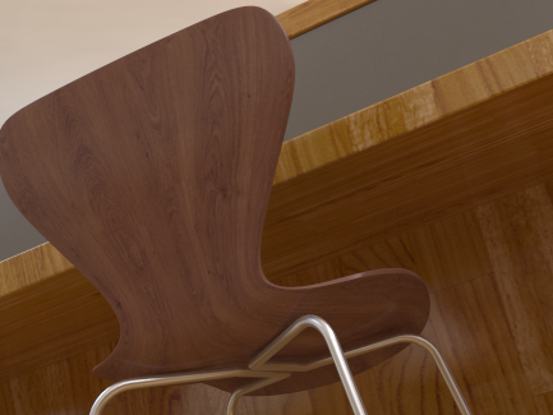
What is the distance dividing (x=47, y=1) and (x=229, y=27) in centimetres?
669

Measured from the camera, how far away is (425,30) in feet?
6.13

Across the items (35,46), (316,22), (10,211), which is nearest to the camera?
(316,22)

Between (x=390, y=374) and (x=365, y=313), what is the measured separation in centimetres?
54

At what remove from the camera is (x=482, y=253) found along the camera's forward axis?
172cm

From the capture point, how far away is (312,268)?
185 cm

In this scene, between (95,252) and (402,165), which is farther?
(402,165)

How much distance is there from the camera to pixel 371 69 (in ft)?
6.26

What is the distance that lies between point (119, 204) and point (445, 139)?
41cm

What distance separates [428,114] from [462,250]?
48 centimetres

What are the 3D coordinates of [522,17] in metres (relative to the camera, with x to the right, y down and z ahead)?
(0.39, -0.30, 1.79)

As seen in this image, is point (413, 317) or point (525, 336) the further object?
point (525, 336)

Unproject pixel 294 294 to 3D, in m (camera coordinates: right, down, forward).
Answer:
(0.02, 0.09, 1.17)

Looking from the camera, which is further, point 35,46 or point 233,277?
point 35,46

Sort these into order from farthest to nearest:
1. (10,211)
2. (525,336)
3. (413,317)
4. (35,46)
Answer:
(35,46) > (10,211) > (525,336) > (413,317)

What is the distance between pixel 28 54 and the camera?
8.76m

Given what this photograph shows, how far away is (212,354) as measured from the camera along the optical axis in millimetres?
1235

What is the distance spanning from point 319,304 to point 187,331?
0.15 m

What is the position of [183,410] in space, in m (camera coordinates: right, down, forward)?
(-0.16, 0.34, 1.93)

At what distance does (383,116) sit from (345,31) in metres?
0.64

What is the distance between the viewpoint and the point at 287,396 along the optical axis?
6.04 feet

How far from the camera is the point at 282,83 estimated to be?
46.2 inches

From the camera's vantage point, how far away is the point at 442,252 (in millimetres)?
1751
